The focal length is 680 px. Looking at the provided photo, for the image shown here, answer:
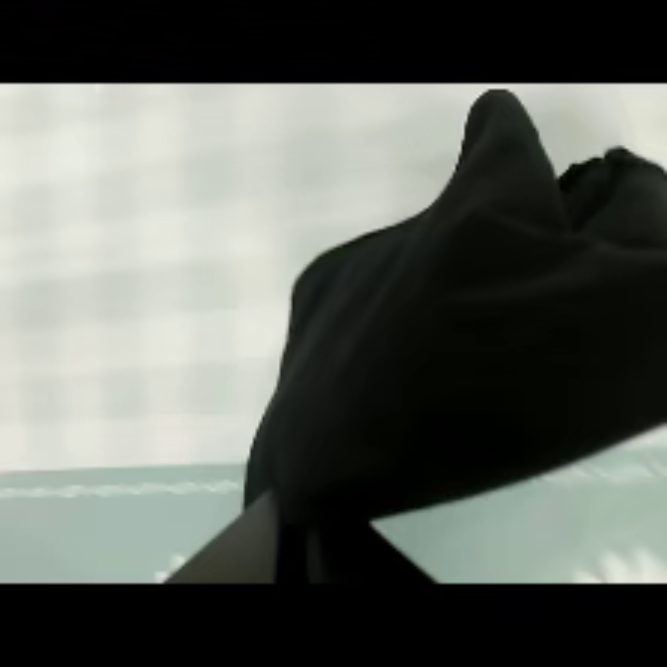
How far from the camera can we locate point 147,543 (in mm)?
572

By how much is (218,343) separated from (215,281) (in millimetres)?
49

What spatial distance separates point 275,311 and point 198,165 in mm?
130

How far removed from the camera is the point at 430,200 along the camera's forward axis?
0.468m

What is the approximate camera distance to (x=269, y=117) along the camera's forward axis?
50.6 cm

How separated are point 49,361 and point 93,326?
55mm

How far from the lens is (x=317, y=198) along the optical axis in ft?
1.629

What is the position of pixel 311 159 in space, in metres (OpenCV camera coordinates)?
(0.016, -0.154, 0.496)

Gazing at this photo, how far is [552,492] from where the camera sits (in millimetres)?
461

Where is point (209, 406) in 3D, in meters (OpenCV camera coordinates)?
(-0.064, 0.029, 0.544)

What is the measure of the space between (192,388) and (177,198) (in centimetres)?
15.1

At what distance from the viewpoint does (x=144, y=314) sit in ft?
1.828

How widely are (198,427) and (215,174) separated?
0.199 m

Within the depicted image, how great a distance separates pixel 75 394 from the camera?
58.7cm

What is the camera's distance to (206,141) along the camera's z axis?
52.6 cm

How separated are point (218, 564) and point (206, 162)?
44.0cm

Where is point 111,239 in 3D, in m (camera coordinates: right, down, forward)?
(-0.146, -0.108, 0.562)

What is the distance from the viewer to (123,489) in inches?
22.73
